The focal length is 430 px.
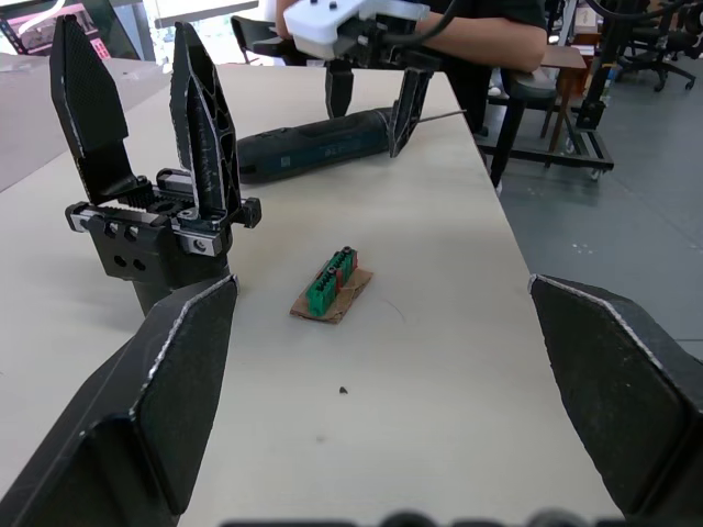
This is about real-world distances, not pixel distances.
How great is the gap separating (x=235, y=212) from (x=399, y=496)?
0.139 metres

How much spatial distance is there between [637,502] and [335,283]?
18.6 centimetres

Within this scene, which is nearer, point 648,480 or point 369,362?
point 648,480

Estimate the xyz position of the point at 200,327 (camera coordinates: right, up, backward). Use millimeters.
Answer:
(-28, -12, -79)

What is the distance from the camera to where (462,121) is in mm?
491

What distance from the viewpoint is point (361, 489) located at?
0.168 metres

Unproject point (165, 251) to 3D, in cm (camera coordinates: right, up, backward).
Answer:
(-8.0, 0.4, -18.7)

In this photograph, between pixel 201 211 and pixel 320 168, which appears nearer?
pixel 201 211

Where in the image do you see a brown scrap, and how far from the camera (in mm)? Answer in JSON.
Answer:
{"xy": [349, 295], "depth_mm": 248}

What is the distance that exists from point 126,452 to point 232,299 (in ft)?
0.145

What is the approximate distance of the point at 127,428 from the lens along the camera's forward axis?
0.058m

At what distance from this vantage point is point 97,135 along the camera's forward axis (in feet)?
0.647

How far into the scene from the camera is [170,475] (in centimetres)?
6.6

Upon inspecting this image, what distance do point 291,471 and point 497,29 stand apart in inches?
33.44

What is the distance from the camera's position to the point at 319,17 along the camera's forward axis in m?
0.289

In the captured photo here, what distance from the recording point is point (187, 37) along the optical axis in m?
0.162

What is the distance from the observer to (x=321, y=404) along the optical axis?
0.199m

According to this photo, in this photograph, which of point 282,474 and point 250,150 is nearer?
point 282,474
